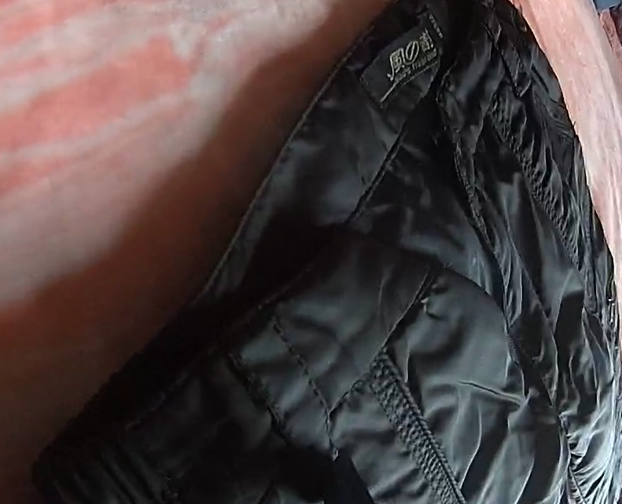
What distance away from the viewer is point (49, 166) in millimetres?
93

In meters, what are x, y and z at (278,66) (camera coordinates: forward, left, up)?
(0.144, 0.008, 0.059)

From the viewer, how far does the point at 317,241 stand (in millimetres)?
136

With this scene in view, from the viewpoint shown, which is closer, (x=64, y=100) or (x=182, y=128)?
(x=64, y=100)

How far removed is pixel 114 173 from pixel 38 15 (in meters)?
0.045

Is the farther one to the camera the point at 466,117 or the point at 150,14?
the point at 466,117

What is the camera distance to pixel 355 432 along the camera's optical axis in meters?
0.124

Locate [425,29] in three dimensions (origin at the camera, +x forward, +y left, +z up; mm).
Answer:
(194, -54, 99)

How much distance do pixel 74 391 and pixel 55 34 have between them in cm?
8.4

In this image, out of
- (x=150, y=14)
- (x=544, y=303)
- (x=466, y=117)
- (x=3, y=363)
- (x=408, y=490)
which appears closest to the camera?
(x=3, y=363)

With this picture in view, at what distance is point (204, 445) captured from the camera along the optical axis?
0.319 feet

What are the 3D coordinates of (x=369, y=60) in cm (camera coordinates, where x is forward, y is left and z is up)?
(16.4, -2.3, 6.9)

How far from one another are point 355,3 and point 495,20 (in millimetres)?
110

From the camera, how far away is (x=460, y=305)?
0.535 feet

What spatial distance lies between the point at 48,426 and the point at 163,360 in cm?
3.0

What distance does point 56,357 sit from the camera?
9.0 centimetres

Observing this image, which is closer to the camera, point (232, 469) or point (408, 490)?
point (232, 469)

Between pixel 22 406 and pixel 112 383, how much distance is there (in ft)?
0.069

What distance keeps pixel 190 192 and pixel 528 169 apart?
0.199m

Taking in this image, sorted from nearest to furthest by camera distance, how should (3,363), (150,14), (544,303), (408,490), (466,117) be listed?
(3,363), (150,14), (408,490), (466,117), (544,303)

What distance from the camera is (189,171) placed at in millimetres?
118

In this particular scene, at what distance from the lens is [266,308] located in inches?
4.54

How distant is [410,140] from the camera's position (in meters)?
0.175
